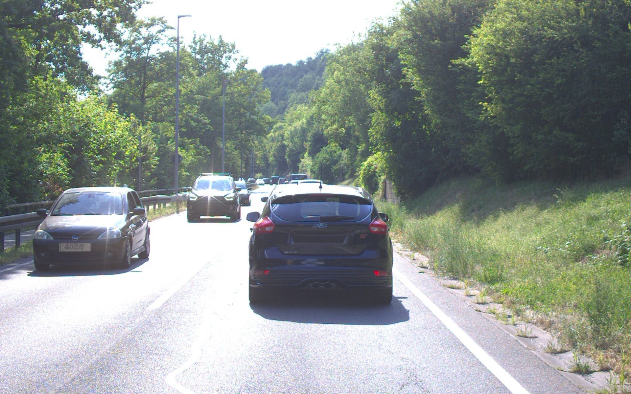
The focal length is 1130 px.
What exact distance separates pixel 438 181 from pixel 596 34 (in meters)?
20.7

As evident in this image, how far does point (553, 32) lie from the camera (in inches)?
1053

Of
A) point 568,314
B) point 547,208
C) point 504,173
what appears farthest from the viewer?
point 504,173

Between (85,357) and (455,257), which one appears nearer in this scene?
(85,357)

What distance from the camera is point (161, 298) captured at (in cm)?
1461

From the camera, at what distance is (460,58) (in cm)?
3477

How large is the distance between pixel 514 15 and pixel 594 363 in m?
20.0

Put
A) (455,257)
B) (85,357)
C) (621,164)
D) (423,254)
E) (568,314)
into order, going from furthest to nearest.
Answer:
(621,164) > (423,254) > (455,257) > (568,314) > (85,357)

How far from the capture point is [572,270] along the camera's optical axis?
1584 cm

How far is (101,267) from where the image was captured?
19944 millimetres

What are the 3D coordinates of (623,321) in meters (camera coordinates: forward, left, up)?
(11.33, -3.12, -1.28)

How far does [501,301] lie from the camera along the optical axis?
14.3 m

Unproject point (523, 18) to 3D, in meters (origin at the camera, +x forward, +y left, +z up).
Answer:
(28.22, -5.25, 4.34)

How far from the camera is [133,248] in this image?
21.4 m

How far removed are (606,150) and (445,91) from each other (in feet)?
32.2

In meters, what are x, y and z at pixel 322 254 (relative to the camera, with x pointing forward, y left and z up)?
(13.11, -0.10, -0.71)

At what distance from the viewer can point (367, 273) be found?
42.8 ft

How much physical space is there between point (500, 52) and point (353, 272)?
17732mm

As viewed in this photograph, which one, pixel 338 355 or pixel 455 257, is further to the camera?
pixel 455 257

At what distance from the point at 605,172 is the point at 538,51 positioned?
132 inches

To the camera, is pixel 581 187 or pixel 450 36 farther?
pixel 450 36

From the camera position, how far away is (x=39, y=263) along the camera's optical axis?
815 inches

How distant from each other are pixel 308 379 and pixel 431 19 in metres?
28.8
